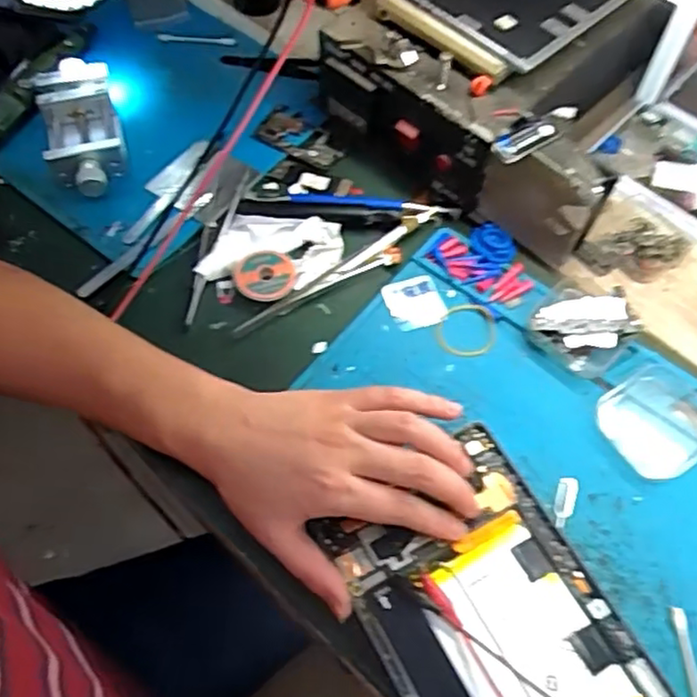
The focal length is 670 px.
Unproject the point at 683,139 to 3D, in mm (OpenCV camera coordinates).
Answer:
(285, -178, 573)

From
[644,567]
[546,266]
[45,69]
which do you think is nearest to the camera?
[644,567]

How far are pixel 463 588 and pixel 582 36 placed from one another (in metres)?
0.390

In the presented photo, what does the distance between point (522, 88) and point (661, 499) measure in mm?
292

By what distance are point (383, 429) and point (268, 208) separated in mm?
219

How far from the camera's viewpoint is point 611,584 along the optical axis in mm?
394

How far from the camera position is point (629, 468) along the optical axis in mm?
429

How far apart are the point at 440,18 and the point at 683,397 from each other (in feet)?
1.032

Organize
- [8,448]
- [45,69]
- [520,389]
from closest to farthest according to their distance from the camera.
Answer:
1. [520,389]
2. [45,69]
3. [8,448]

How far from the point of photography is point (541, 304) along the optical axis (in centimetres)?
47.9

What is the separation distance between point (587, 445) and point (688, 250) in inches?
7.33

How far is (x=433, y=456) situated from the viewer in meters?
0.383

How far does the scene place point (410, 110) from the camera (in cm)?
48.3

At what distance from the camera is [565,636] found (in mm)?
374

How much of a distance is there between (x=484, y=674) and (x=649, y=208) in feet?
1.202

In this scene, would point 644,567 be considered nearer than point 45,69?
Yes

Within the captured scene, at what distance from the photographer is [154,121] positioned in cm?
57.2

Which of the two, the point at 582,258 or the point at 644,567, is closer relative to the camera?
the point at 644,567

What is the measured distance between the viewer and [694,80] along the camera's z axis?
611 millimetres

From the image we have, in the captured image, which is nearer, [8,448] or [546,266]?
[546,266]

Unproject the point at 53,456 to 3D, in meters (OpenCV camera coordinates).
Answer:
(-0.382, 0.140, 0.873)

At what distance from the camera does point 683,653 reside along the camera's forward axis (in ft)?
1.229

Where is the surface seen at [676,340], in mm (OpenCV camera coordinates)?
(234, -5, 481)
